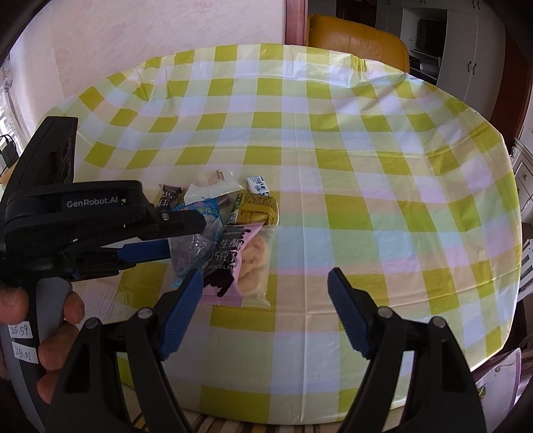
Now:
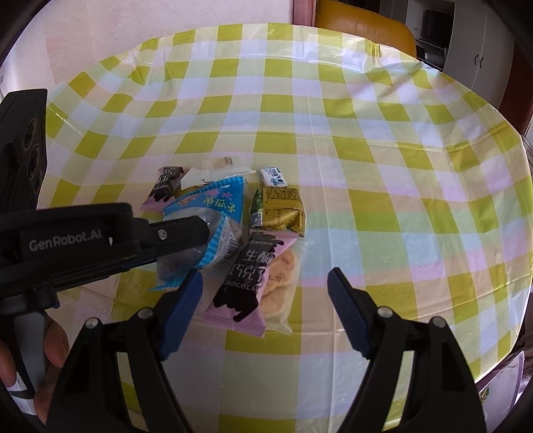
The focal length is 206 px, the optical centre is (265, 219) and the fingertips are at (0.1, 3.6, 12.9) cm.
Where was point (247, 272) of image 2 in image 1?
[222, 256]
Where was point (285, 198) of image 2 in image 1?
[260, 204]
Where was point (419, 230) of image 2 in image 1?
[393, 229]
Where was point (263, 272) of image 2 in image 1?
[235, 254]
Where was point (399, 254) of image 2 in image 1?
[370, 250]
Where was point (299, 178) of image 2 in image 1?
[280, 185]
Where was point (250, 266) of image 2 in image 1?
[225, 251]
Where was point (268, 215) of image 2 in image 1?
[242, 215]
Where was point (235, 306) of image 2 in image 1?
[217, 284]
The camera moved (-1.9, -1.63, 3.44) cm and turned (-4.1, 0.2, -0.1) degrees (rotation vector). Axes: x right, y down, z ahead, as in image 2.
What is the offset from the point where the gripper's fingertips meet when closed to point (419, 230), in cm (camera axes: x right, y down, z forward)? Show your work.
In image 1: (393, 229)
Lens distortion: too large to triangulate
Depth by eye ≈ 18.7 cm
Right of the camera ≈ 17.6 cm
Down from the camera ≈ 1.3 cm
From the fingertips = (right, down, depth) − fingertips = (17.6, 1.3, 18.7) − (0.1, 3.6, 12.9) = (17.5, -2.3, 5.8) cm
Would the fingertips close on that exact spot? no
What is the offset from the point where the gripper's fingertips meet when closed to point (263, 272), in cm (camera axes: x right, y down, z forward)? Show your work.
In image 1: (235, 254)
Lens distortion: small
Corrected for the turn = (235, 254) rotated by (4.1, -0.2, 0.1) degrees = (235, 239)
Shift in y = 239 − 272 = -33 px
Pixels from centre = 239 − 219 = 20 px
Depth = (focal length × move down − pixels from centre × move ahead) / shift = (206 × (-1.63) − 20 × 3.44) / (-33) = (-335.78 − 68.8) / (-33) = -404.58 / (-33) = 12.3 cm
Right of the camera = (x − centre x) × depth / focal length = (263 − 265) × 12.3 / 206 = -0.1 cm
Down from the camera = (y − centre y) × depth / focal length = (272 − 219) × 12.3 / 206 = 3.2 cm
From the fingertips = (right, down, depth) − fingertips = (-0.1, 3.2, 12.3) − (0.1, 3.6, 12.9) = (-0.2, -0.4, -0.6) cm
Would the fingertips close on that exact spot? yes
